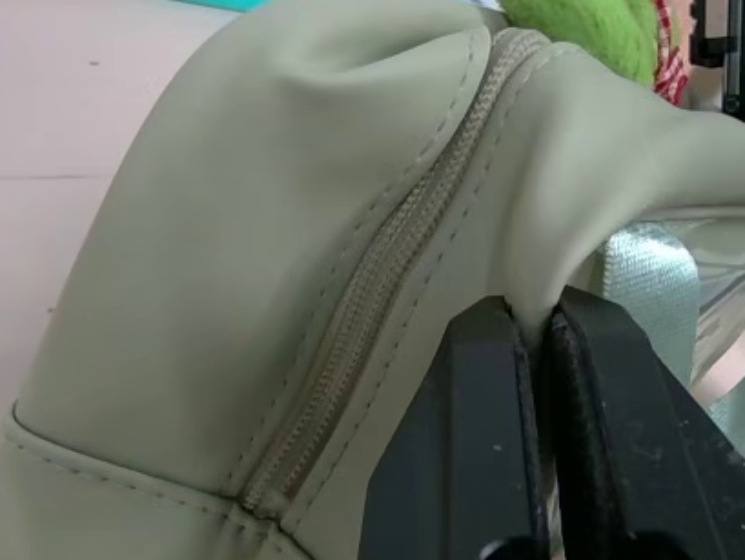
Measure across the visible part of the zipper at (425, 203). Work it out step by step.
Physical span: about 9.0 cm
Endpoints: (255, 511), (521, 31)
Span in the image = sqrt((521 - 255)^2 + (511 - 31)^2) = 549 px
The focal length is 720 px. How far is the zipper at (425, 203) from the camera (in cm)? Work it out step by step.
Distance = focal length * physical span / span in the image = 720 * 9.0 / 549 = 11.8 cm
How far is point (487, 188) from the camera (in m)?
0.11
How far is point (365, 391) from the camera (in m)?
0.11
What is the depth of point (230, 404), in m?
0.12
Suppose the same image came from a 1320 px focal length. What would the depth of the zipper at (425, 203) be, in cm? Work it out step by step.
Distance = focal length * physical span / span in the image = 1320 * 9.0 / 549 = 21.6 cm
